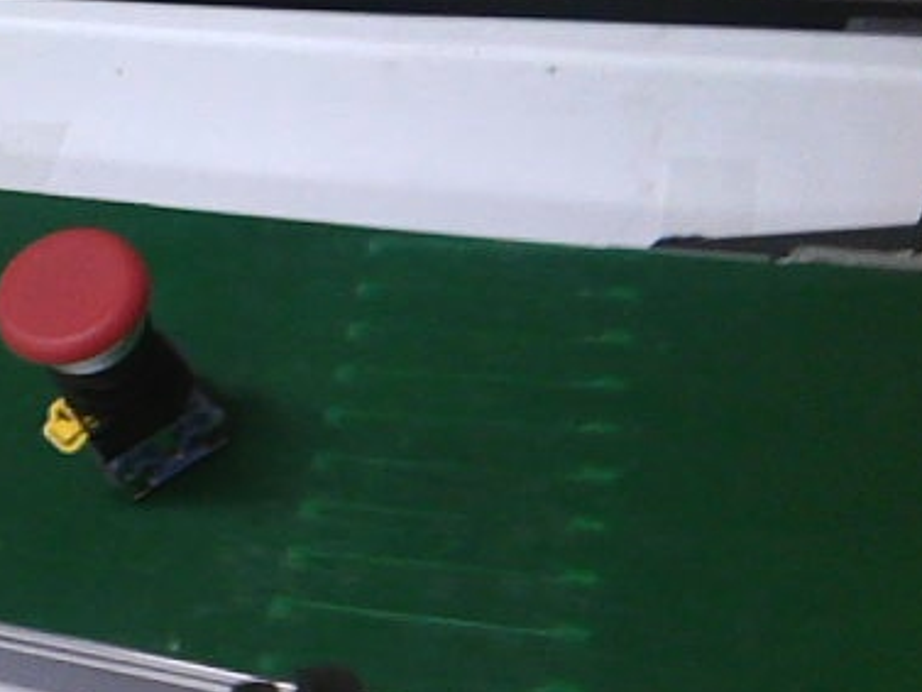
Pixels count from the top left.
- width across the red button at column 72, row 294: 0.037 m
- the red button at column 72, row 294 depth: 0.282 m
